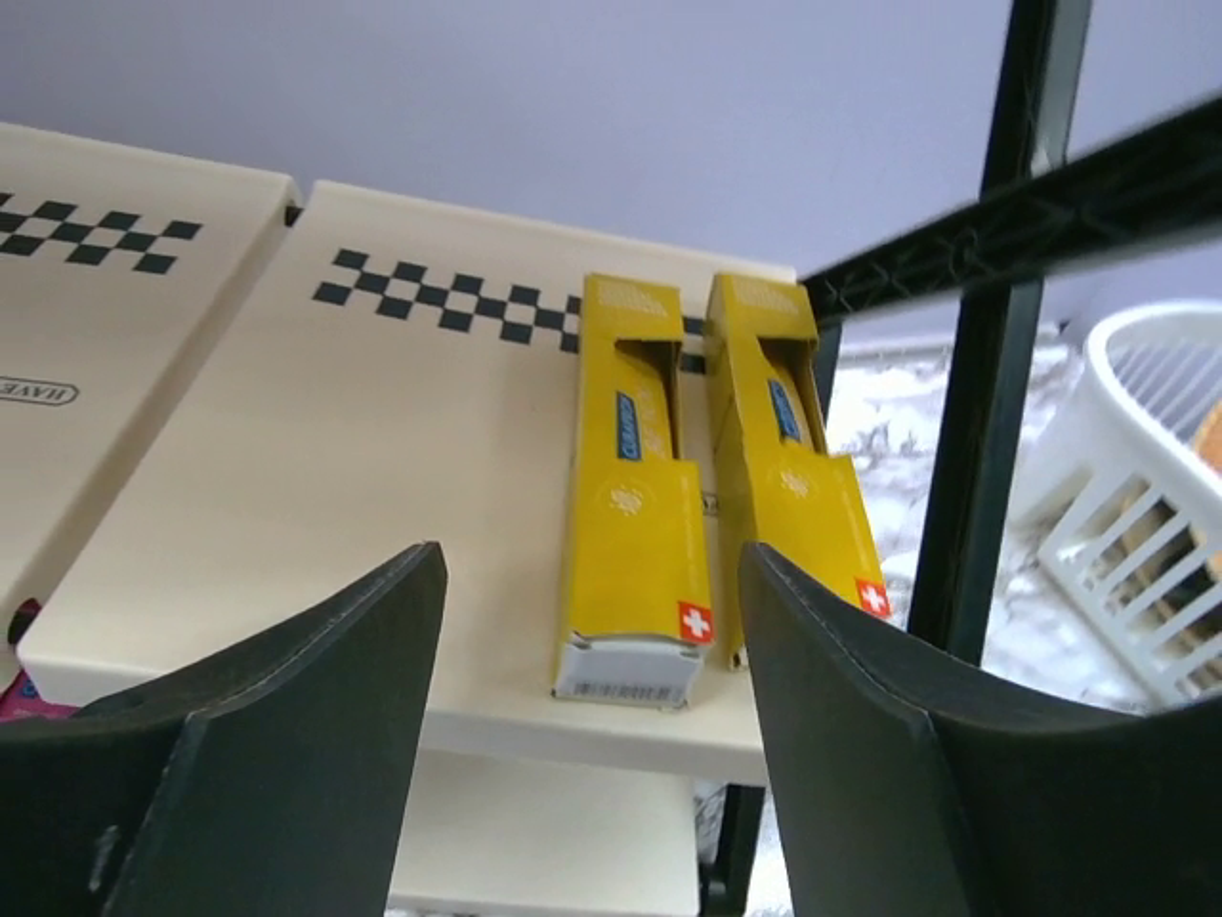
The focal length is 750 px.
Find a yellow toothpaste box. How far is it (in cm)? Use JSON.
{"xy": [638, 606], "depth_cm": 18.2}
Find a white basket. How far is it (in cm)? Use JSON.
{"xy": [1131, 545], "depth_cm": 50.8}
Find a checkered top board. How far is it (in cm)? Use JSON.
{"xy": [358, 421], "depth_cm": 25.0}
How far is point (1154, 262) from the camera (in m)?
0.781
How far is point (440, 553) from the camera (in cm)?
15.4
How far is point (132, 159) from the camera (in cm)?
32.8
